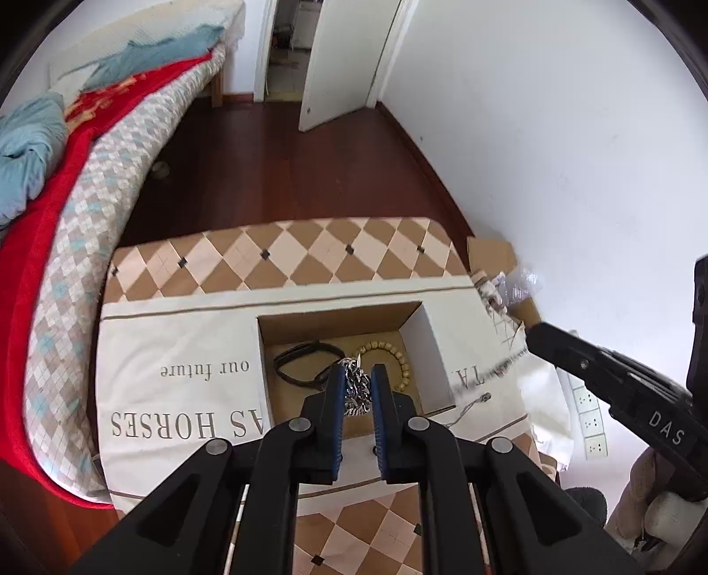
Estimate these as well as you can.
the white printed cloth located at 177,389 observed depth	0.244 meters
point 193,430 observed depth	0.229 meters
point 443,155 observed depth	1.205 meters
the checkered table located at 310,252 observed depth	0.375 meters
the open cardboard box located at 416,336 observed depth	0.308 meters
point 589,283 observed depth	0.594 meters
